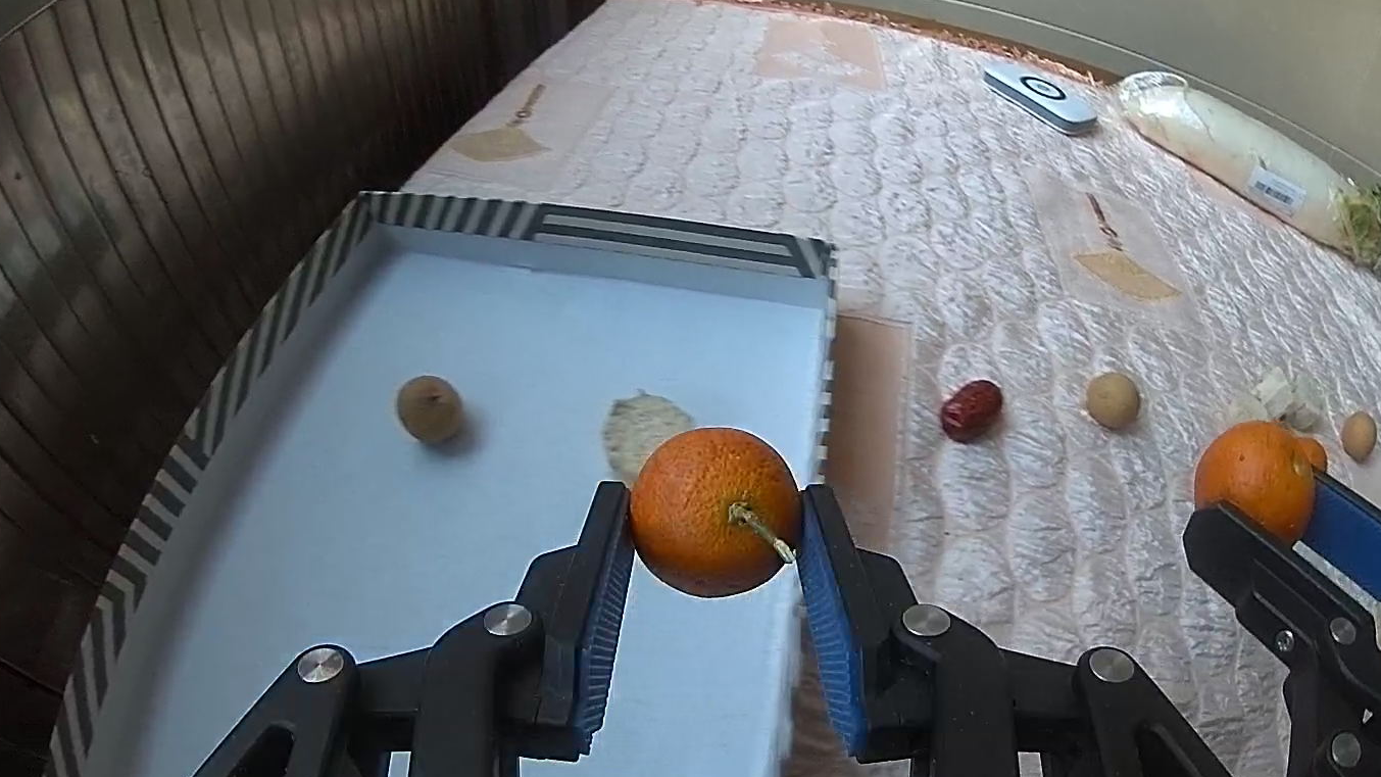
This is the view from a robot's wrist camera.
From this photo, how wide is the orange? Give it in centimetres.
Close to 3.0 cm.
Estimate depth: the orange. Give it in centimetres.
It's 10.4 cm away.
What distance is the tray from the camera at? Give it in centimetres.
The depth is 19.9 cm.
